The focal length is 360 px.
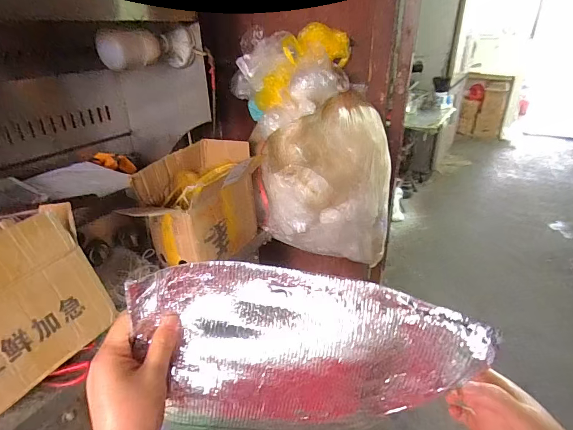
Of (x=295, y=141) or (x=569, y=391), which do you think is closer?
(x=295, y=141)

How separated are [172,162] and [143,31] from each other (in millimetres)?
289

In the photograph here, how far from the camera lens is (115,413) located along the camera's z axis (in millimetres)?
238

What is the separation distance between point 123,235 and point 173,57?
46.2 cm

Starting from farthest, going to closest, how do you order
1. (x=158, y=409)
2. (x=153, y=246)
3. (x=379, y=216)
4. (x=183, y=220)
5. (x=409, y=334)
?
(x=379, y=216) > (x=153, y=246) > (x=183, y=220) > (x=409, y=334) > (x=158, y=409)

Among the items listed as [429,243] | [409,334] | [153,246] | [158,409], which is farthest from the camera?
[429,243]

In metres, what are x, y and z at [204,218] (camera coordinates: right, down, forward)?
(-0.179, 0.008, 0.779)

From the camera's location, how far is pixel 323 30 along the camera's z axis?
0.919 meters

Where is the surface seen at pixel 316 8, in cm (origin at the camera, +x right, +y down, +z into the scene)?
(8.2, -56.1, 97.2)

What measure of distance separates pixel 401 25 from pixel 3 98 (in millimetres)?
983

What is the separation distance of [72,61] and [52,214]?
1.921 ft

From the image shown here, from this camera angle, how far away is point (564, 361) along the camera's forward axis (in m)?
1.645

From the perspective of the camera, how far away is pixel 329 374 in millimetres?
284

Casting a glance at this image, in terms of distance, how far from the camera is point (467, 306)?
2035mm

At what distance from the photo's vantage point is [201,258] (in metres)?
0.804

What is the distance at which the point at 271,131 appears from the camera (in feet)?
2.766

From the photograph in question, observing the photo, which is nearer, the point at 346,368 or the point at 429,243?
the point at 346,368

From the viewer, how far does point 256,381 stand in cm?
28.1

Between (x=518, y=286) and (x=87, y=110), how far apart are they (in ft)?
7.386

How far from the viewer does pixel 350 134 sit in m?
0.861

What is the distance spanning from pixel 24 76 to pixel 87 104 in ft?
0.562

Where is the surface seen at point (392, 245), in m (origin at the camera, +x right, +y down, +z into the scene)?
(0.767, 0.224, 2.604)

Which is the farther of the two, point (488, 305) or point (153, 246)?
point (488, 305)
